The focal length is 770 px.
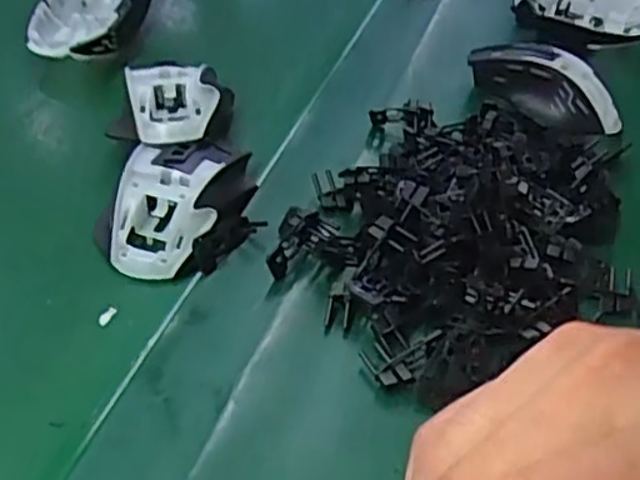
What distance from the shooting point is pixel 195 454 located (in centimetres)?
34.7

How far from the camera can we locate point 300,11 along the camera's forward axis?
1.08 m

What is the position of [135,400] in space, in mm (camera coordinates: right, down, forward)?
(-87, 76, 371)

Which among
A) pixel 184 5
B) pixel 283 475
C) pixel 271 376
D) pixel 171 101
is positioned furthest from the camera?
pixel 184 5

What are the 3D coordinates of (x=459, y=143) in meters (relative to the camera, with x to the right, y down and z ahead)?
(0.087, -0.060, 0.476)

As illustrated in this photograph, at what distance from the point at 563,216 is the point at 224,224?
19.7 centimetres

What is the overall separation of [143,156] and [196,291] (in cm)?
9.0

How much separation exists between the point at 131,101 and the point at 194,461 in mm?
226

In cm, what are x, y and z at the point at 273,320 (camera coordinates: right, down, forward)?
(-2.4, 4.2, 40.5)

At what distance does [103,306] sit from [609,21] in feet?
1.43

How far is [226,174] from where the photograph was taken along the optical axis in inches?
18.24

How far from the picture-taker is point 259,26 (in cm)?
120.1

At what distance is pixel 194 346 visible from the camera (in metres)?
0.39

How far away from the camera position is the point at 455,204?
429 millimetres

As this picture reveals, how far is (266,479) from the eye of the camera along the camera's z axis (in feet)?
1.12

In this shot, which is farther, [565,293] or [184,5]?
[184,5]

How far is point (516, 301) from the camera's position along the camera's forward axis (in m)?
0.40

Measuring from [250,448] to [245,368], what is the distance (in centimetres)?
4.4

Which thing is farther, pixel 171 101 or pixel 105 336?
pixel 171 101

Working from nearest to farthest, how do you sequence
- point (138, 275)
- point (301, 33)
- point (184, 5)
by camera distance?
point (138, 275)
point (301, 33)
point (184, 5)

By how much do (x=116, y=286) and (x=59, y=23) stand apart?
0.847ft

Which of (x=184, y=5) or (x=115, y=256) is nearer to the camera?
(x=115, y=256)

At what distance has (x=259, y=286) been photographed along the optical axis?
0.42m
